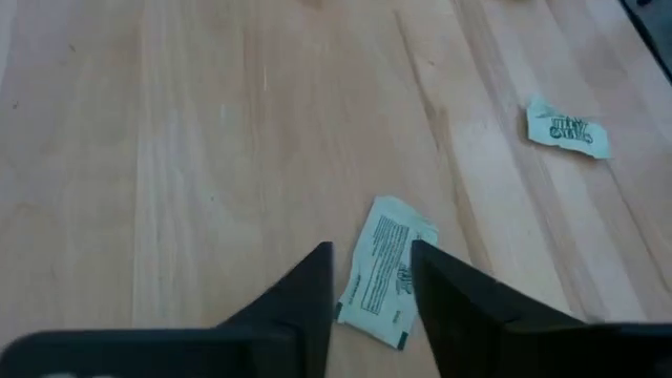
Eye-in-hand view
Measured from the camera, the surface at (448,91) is 7.9 inches away.
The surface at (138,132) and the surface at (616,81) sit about 12.5 inches from each other.
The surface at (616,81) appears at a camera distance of 9.9 inches.
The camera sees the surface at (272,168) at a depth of 6.0 inches.
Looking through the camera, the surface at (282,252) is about 5.5 inches away.
